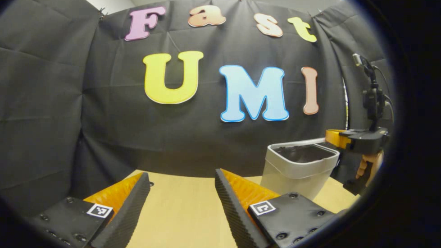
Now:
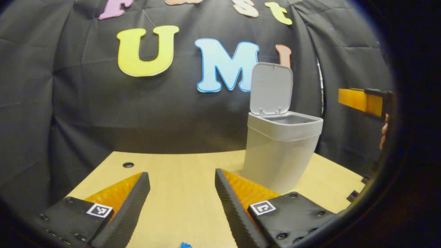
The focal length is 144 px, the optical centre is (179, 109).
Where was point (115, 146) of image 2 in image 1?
[138, 165]
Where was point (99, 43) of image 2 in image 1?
[127, 67]
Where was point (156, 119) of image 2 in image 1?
[180, 145]
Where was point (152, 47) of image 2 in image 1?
[178, 74]
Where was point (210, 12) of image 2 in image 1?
[234, 34]
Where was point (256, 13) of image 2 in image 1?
[280, 32]
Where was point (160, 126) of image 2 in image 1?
[183, 151]
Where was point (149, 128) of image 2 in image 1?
[172, 153]
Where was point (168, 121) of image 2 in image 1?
[191, 148]
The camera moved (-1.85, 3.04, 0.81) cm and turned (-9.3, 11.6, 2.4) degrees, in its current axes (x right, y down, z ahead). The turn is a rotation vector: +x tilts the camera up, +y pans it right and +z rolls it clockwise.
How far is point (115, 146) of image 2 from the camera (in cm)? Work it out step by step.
Same point in image 1: (138, 165)
Lens distortion: too large to triangulate
Depth ≈ 64.1 cm
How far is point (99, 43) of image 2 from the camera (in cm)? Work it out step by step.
Same point in image 1: (127, 67)
Lens distortion: too large to triangulate
Depth ≈ 58.1 cm
